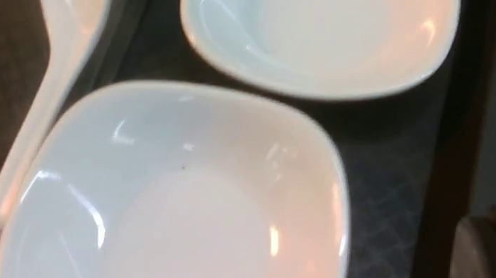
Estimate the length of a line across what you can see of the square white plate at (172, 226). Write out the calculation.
True size ~ 13.0 cm
Edge pixels: (15, 210), (348, 210)
Size in pixels = 348 - 15 = 333 px
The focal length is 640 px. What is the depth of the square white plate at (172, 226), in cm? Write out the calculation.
Depth = focal length * true size / size in pixels = 640 * 13.0 / 333 = 25.0 cm
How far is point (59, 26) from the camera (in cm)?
33.1
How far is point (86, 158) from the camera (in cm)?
27.5
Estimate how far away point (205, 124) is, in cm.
28.3
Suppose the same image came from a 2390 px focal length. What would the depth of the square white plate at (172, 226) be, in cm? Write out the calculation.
Depth = focal length * true size / size in pixels = 2390 * 13.0 / 333 = 93.3 cm
